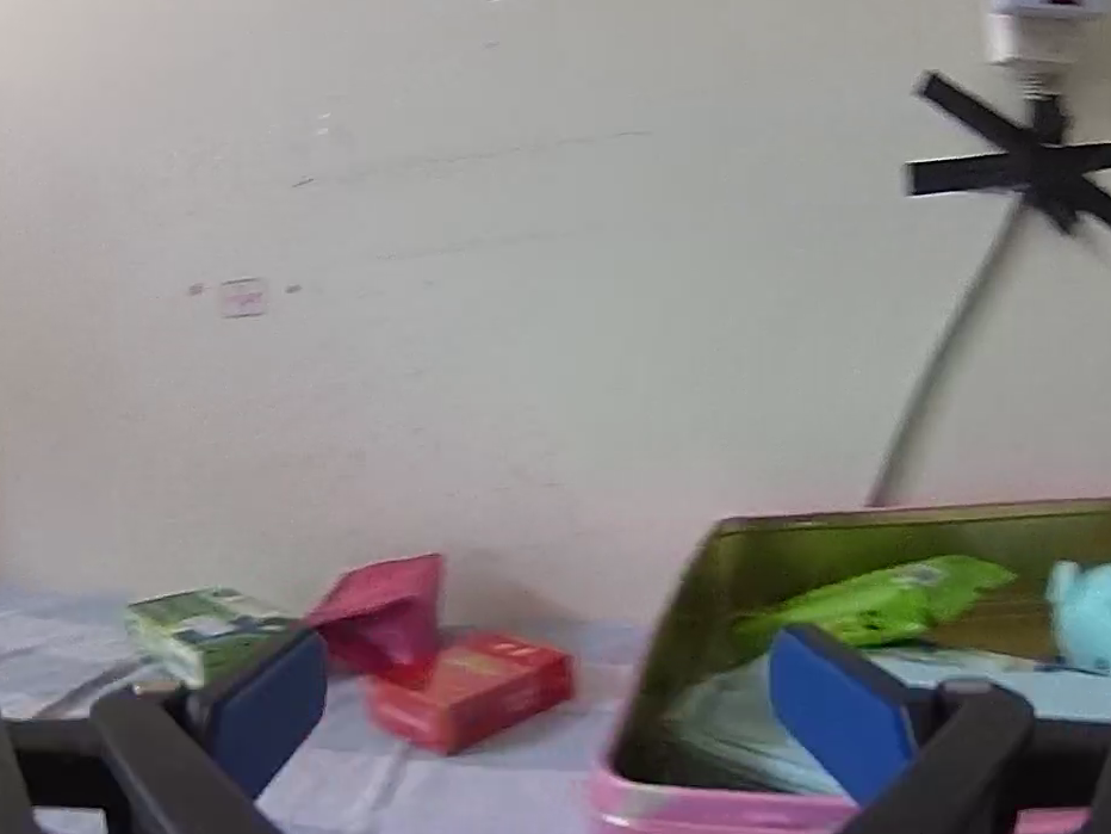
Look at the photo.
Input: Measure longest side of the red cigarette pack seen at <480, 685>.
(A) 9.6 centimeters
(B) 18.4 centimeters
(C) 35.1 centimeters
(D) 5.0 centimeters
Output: (A)
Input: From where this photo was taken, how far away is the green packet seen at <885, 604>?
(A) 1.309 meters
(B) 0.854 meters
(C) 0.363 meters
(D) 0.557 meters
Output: (C)
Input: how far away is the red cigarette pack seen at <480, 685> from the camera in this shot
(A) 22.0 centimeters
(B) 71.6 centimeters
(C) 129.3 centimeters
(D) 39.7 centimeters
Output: (D)
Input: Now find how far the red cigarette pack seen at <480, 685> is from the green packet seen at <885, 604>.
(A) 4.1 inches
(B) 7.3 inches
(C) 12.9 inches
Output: (B)
